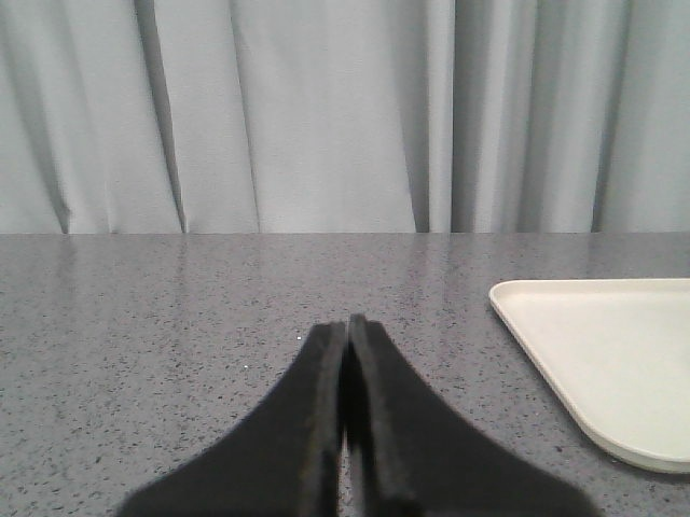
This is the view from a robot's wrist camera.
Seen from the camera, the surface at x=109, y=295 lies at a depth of 451 millimeters.
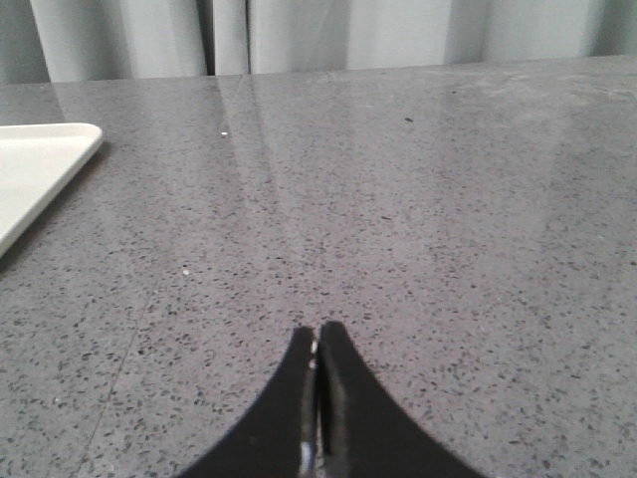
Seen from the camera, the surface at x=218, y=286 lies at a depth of 240 millimeters.
